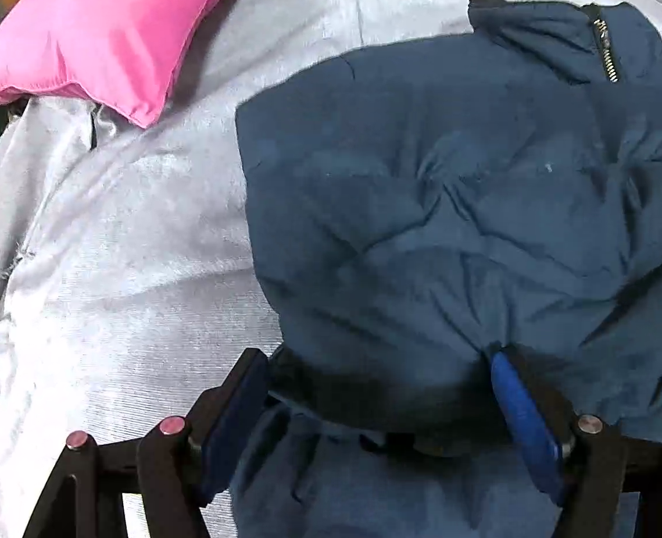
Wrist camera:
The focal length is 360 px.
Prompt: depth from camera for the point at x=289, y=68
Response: 27.5 cm

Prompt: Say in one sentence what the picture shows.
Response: The picture shows a robot gripper over a dark blue garment spread on a silvery-grey cover, with a pink cushion nearby.

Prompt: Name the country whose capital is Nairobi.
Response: Nairobi is the capital of Kenya.

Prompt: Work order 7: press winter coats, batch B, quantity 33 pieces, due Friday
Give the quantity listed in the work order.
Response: 33 pieces

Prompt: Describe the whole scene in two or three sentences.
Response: A dark blue padded garment with a zip at its collar lies on a shiny silver-grey cloth. A bright pink cushion sits in the upper left corner. Two black gripper fingers with blue pads reach in from the bottom of the view.

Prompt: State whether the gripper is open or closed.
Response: The gripper is open.

